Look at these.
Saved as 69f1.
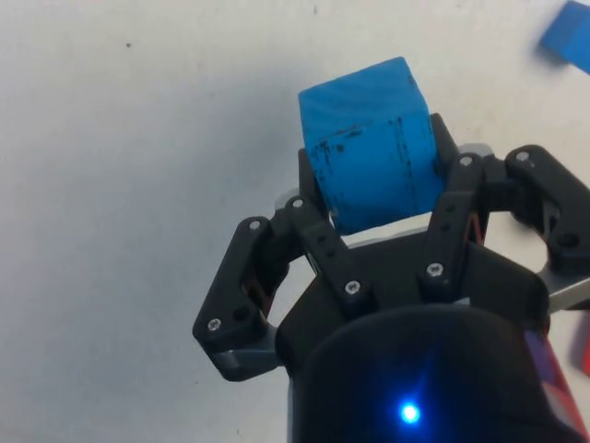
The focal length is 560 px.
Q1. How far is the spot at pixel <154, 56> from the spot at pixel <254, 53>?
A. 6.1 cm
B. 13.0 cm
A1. A

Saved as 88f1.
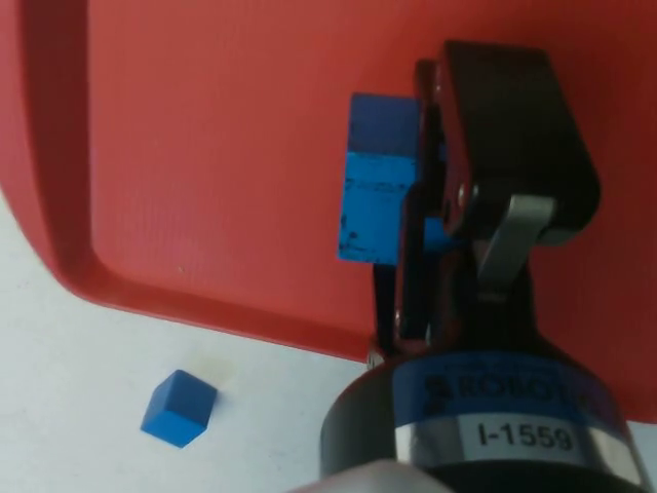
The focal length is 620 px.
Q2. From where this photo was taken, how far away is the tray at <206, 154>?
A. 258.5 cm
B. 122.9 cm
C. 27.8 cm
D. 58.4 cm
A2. C

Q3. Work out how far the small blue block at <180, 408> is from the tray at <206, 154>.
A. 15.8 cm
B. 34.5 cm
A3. A

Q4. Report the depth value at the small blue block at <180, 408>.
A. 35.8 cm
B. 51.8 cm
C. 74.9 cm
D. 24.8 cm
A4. A

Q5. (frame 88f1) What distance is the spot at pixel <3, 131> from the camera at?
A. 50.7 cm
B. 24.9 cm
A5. B

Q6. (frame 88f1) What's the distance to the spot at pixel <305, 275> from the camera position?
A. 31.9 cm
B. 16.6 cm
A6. A

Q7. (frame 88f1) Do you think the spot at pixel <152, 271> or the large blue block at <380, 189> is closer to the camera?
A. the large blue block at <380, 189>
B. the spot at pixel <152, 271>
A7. A

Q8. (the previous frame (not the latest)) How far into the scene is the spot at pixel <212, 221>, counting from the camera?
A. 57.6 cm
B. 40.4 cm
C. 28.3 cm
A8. B

